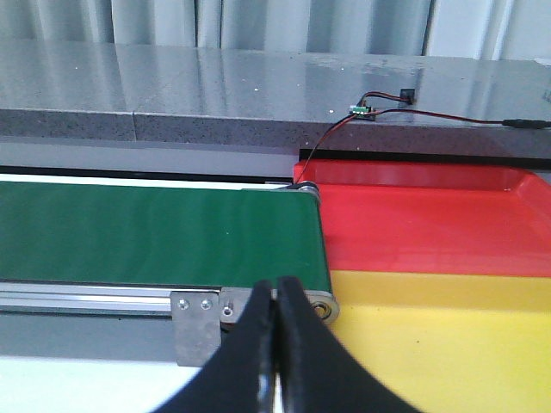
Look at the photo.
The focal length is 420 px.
| the point at (x=372, y=267)/the point at (x=535, y=22) farther from lens | the point at (x=535, y=22) |
| the point at (x=462, y=33) → the point at (x=535, y=22) length | 17.5 cm |
| the point at (x=132, y=26) ↔ the point at (x=432, y=149) distance | 85.4 cm |
| the point at (x=462, y=33) depth value | 108.2 cm |
| the point at (x=245, y=248) distance from the point at (x=372, y=267) | 12.0 cm |
| farther one between the point at (x=132, y=26) and the point at (x=432, y=149) | the point at (x=132, y=26) |
| the point at (x=85, y=372) observed depth | 30.9 cm |
